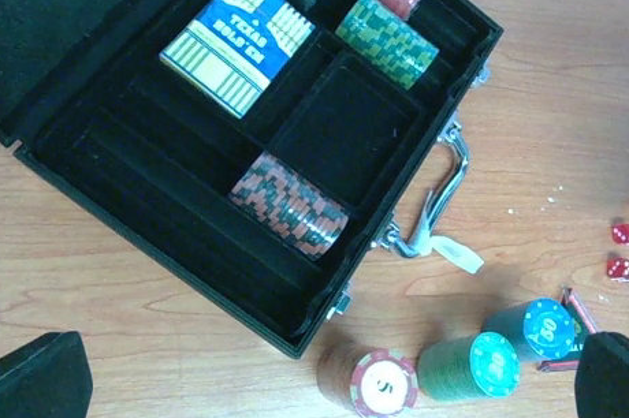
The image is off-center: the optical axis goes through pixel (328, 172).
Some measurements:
Operator: What is the position of the packed chip stacks in inches, measured from the camera along the axes x right, y down, z forward?
Robot: (1.5, -3.6, 14.7)
Operator: If the gripper's fingertips are the origin and the axes are the camera's (x right, y down, z forward), what are the card deck's coordinates in inches?
Robot: (-2.5, -4.8, 10.2)
